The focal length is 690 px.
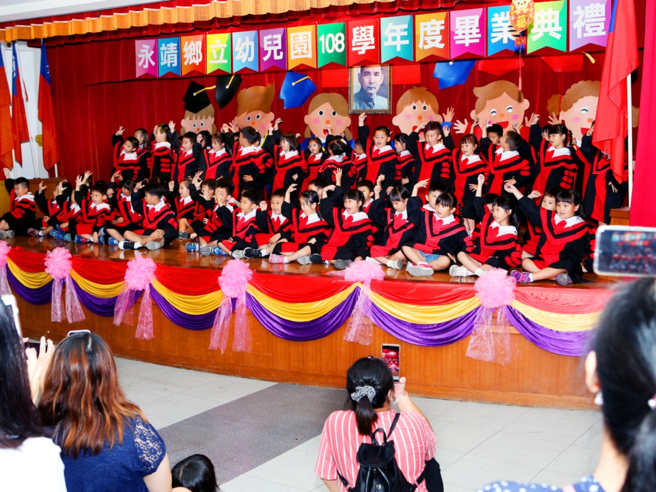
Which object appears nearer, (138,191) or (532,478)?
(532,478)

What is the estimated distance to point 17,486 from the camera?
4.07 ft

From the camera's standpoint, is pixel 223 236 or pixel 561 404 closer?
pixel 561 404

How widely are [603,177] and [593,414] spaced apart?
9.68 ft

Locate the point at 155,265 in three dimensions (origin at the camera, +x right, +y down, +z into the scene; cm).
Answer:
(-140, 16, 564)

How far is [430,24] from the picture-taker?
270 inches

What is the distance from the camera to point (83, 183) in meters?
8.71

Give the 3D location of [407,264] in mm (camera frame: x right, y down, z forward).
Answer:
(615, 144, 5340)

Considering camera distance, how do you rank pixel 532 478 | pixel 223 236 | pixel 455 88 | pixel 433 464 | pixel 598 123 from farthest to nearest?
pixel 455 88 > pixel 223 236 > pixel 598 123 > pixel 532 478 > pixel 433 464

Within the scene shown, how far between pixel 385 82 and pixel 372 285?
14.2 feet

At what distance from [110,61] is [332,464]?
8.78 m

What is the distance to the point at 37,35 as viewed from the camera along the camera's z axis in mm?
8393

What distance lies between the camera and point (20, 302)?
686cm

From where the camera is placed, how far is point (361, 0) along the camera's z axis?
20.0ft

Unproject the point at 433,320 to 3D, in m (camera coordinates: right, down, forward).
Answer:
(0.70, 0.50, 4.60)

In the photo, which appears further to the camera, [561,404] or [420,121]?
[420,121]

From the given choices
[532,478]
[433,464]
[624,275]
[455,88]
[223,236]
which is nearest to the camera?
[624,275]

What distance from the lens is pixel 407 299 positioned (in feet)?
15.3

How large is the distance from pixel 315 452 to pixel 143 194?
15.3ft

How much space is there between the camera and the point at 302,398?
4.83m

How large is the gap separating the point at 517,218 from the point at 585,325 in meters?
2.10

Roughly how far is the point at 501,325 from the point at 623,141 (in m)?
1.40

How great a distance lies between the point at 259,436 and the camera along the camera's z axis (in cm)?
413
